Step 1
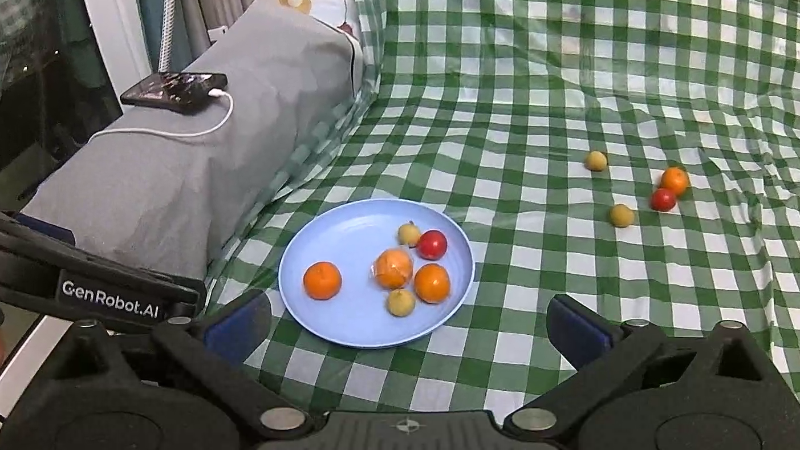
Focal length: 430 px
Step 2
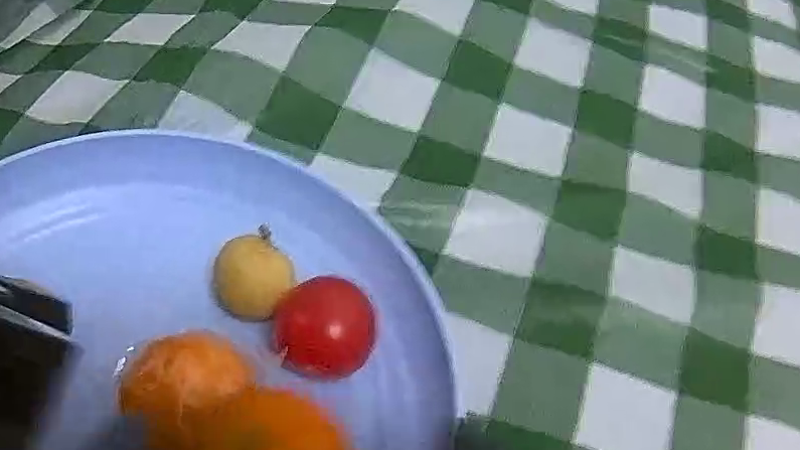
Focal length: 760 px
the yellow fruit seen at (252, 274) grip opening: 2.7 cm
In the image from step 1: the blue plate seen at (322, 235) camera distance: 47.3 cm
